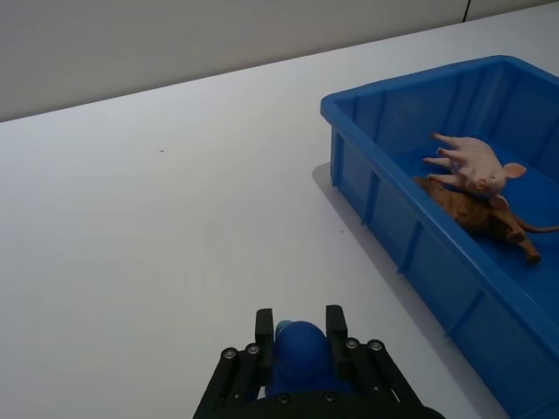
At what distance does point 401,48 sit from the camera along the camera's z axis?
470 mm

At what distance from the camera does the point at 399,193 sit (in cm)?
18.0

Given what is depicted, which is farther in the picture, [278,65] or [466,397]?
[278,65]

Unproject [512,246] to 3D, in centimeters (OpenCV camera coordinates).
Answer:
(15.6, 2.8, 23.0)

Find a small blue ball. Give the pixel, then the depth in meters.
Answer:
(299, 347), 0.155 meters

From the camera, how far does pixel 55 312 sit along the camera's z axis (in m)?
0.21

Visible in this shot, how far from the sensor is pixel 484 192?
215 mm

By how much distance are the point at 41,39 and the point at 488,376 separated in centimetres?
46.6

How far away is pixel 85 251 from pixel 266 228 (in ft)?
0.43

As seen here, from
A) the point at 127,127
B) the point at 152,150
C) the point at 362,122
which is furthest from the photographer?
the point at 127,127

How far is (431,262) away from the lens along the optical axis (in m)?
0.19

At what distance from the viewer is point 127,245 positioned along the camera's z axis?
0.819 feet

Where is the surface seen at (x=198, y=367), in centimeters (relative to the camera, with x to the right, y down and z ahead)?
(-4.6, 9.1, 19.1)

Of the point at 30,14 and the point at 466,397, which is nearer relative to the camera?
the point at 466,397

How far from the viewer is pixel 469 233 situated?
23.7 cm

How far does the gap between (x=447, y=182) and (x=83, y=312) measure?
10.07 inches

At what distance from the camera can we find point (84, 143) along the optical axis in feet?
1.09

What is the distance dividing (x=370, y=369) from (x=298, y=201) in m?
0.16
